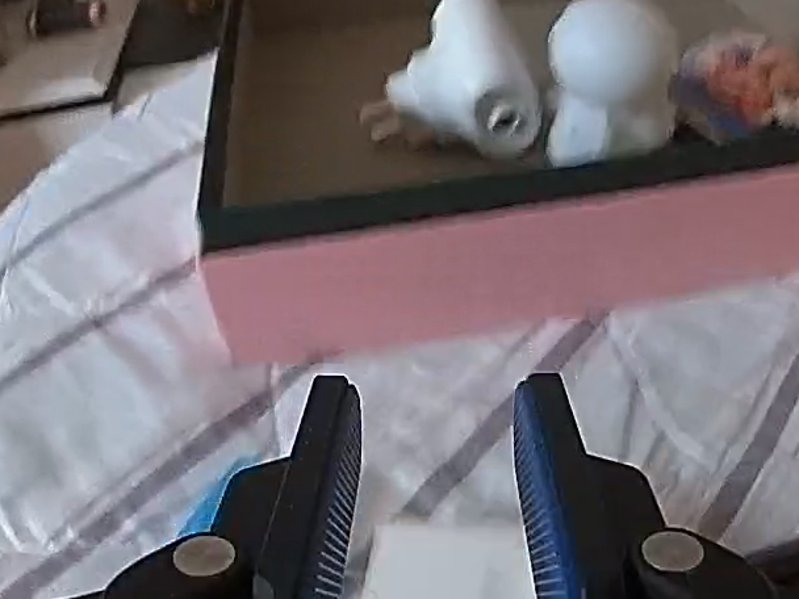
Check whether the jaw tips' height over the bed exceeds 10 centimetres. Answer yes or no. No.
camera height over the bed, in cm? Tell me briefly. It's 18.5 centimetres up.
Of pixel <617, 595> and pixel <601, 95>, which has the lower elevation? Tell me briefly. It's pixel <601, 95>.
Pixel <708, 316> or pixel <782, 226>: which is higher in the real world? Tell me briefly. It's pixel <782, 226>.
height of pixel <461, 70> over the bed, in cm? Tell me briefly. Its height is 4.3 centimetres.
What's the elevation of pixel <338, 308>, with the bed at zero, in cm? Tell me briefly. Its height is 1.8 centimetres.
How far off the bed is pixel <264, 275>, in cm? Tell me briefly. It's 3.3 centimetres up.
